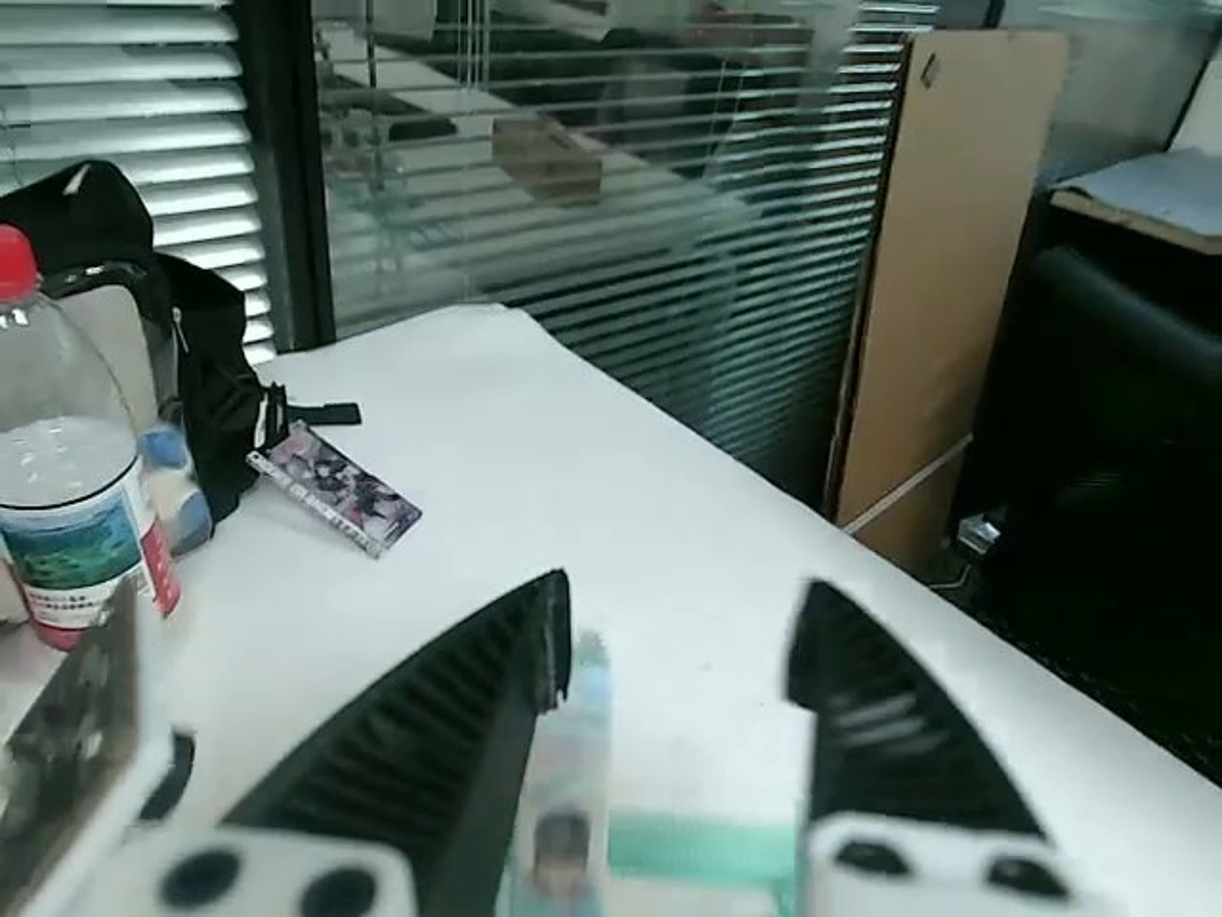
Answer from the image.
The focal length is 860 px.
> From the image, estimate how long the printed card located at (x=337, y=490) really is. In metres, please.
0.093m.
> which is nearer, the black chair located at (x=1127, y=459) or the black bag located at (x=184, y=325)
The black bag is closer.
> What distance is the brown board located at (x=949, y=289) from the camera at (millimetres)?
Roughly 1144mm from the viewpoint.
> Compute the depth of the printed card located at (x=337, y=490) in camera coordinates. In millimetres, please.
521mm or so.
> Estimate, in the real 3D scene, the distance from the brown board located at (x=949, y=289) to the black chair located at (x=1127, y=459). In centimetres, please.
That's roughly 66.3cm.
